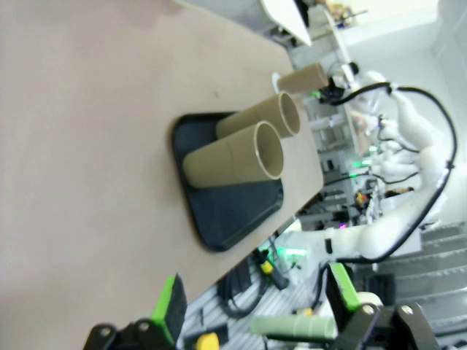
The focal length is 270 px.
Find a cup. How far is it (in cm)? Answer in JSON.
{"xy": [249, 156], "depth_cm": 35.3}
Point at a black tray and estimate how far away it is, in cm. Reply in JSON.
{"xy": [226, 211], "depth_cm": 52.1}
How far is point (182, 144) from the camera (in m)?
0.459
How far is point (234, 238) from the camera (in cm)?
51.9
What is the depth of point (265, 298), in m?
0.829
